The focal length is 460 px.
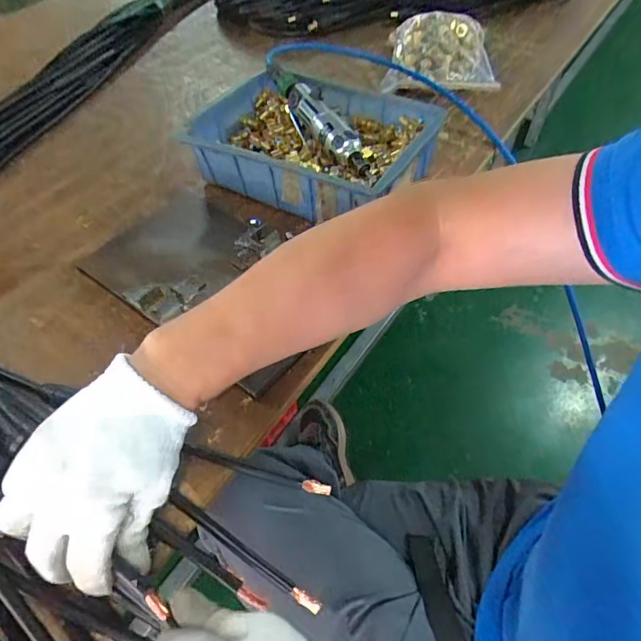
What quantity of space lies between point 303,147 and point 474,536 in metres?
0.53

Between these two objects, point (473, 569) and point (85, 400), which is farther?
point (473, 569)

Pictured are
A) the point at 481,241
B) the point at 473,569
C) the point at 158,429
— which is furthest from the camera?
the point at 473,569

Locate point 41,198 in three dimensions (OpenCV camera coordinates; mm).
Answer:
(-395, -172, 642)

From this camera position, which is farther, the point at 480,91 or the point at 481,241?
the point at 480,91

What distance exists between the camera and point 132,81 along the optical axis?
84.1cm

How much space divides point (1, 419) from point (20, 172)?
0.48m

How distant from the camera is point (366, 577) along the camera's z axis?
440 millimetres

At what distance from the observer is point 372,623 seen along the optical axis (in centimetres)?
39.9

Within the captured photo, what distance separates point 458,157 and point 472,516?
49.9 cm

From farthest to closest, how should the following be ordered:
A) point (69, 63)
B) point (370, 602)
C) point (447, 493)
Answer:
point (69, 63), point (447, 493), point (370, 602)

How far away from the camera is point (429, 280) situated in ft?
1.19

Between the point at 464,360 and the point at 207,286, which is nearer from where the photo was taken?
the point at 207,286

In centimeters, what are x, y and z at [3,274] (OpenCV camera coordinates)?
(-39.2, -5.6, 55.5)

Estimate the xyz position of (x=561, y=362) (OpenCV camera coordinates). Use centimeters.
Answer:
(70.4, 12.3, 136.6)

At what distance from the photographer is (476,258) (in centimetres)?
34.8

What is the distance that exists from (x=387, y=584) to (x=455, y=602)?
0.06 metres

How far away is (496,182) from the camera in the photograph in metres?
0.35

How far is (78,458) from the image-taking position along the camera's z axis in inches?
10.70

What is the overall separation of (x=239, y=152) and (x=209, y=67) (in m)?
0.46

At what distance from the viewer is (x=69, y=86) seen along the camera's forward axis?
0.76m

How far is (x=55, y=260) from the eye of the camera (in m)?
0.57

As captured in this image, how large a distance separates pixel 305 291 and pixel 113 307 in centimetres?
28.1
